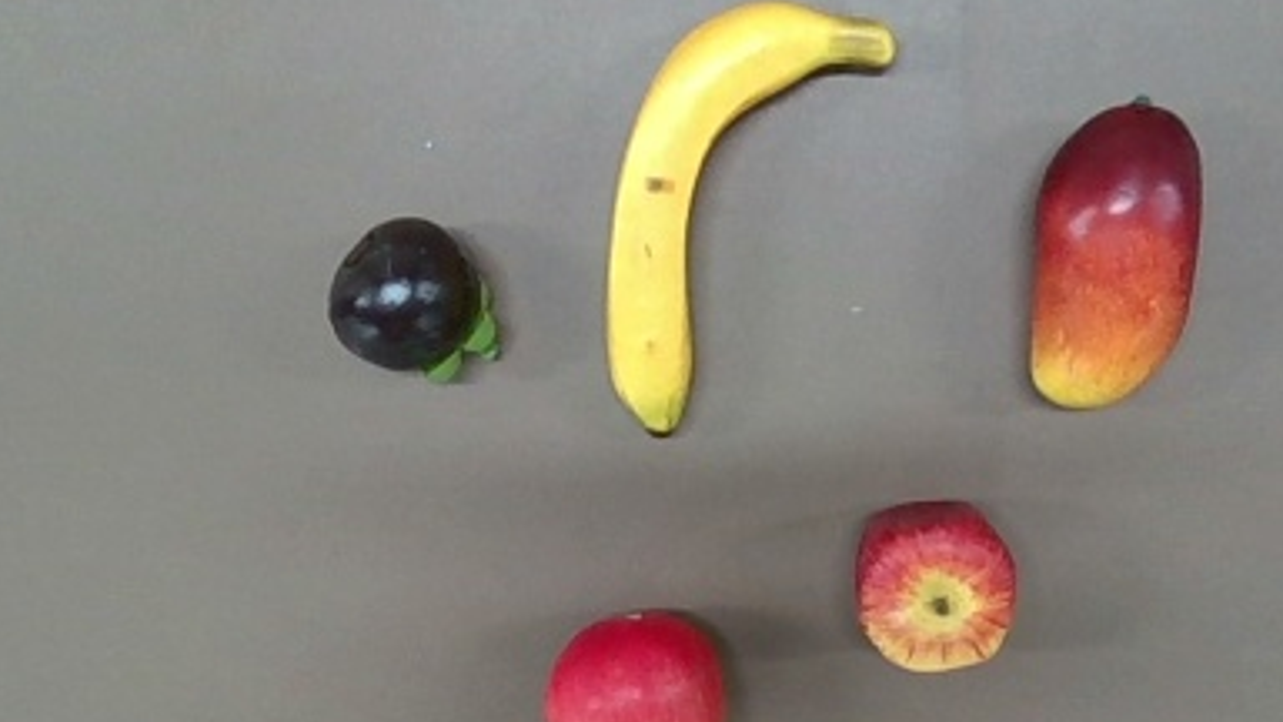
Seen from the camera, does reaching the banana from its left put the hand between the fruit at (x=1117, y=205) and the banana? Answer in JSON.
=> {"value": "no"}
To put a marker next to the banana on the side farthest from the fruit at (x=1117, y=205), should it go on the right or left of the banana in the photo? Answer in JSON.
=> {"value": "left"}
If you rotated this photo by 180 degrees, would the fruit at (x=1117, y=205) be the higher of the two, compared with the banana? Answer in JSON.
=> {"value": "yes"}
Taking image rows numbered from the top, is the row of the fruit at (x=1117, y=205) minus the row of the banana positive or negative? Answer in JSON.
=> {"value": "positive"}
